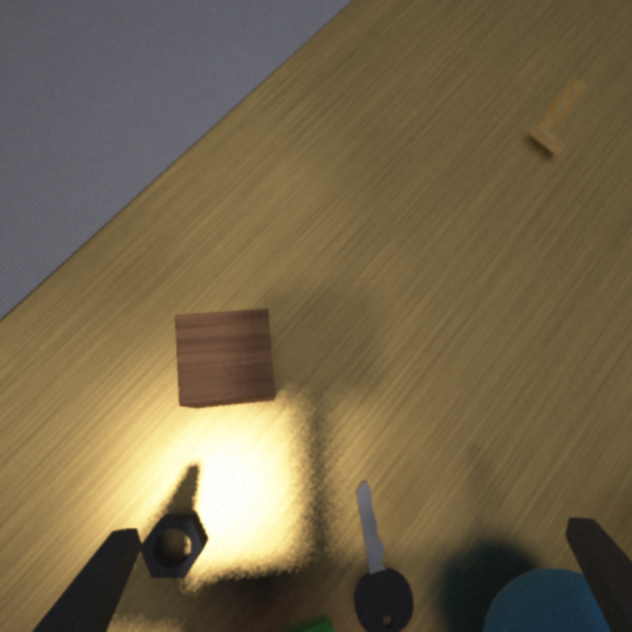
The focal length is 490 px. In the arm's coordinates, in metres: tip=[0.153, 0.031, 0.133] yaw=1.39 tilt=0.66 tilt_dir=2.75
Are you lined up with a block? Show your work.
Block: pixel (224, 358)
Going straight down, the gripper lands at: (319, 487)
Offset right in the picture ~ -0.035 m
Offset up in the picture ~ 0.046 m
Picture right, in the arm's axes = (cos(yaw), sin(yaw)) = (cos(1.39), sin(1.39)) = (0.180, 0.984)
Picture up, in the arm's axes = (-sin(yaw), cos(yaw)) = (-0.984, 0.180)
Move = offset right * picture right + offset up * picture up = -0.035 * (0.180, 0.984) + 0.046 * (-0.984, 0.180) = (-0.052, -0.026) m
Goal = tip + move = (0.153, 0.031) + (-0.052, -0.026) = (0.101, 0.005) m
Distance to move = sqrt((-0.052)**2 + (-0.026)**2) = 0.058 m
Lined up (within 0.02 m)? 0.058 >= 0.02, so no
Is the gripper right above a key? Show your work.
Key: pixel (379, 581)
Going straight down, the gripper lands at: (319, 487)
Offset right in the picture ~ 0.022 m
Offset up in the picture ~ -0.035 m
Picture right, in the arm's axes = (cos(yaw), sin(yaw)) = (cos(1.39), sin(1.39)) = (0.180, 0.984)
Picture up, in the arm's axes = (-sin(yaw), cos(yaw)) = (-0.984, 0.180)
Move = offset right * picture right + offset up * picture up = 0.022 * (0.180, 0.984) + (-0.035) * (-0.984, 0.180) = (0.038, 0.015) m
Goal = tip + move = (0.153, 0.031) + (0.038, 0.015) = (0.191, 0.046) m
Distance to move = sqrt(0.038**2 + 0.015**2) = 0.041 m
Lined up (within 0.02 m)? 0.041 >= 0.02, so no
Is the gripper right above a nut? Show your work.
Nut: pixel (173, 565)
Going straight down, the gripper lands at: (319, 487)
Offset right in the picture ~ -0.054 m
Offset up in the picture ~ -0.024 m
Picture right, in the arm's axes = (cos(yaw), sin(yaw)) = (cos(1.39), sin(1.39)) = (0.180, 0.984)
Picture up, in the arm's axes = (-sin(yaw), cos(yaw)) = (-0.984, 0.180)
Move = offset right * picture right + offset up * picture up = -0.054 * (0.180, 0.984) + (-0.024) * (-0.984, 0.180) = (0.014, -0.057) m
Goal = tip + move = (0.153, 0.031) + (0.014, -0.057) = (0.167, -0.026) m
Distance to move = sqrt(0.014**2 + (-0.057)**2) = 0.059 m
Lined up (within 0.02 m)? 0.059 >= 0.02, so no
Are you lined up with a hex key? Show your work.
Hex key: pixel (554, 116)
Going straight down, the gripper lands at: (319, 487)
Offset right in the picture ~ 0.117 m
Offset up in the picture ~ 0.169 m
Picture right, in the arm's axes = (cos(yaw), sin(yaw)) = (cos(1.39), sin(1.39)) = (0.180, 0.984)
Picture up, in the arm's axes = (-sin(yaw), cos(yaw)) = (-0.984, 0.180)
Move = offset right * picture right + offset up * picture up = 0.117 * (0.180, 0.984) + 0.169 * (-0.984, 0.180) = (-0.145, 0.146) m
Goal = tip + move = (0.153, 0.031) + (-0.145, 0.146) = (0.008, 0.177) m
Distance to move = sqrt((-0.145)**2 + 0.146**2) = 0.206 m
Lined up (within 0.02 m)? 0.206 >= 0.02, so no
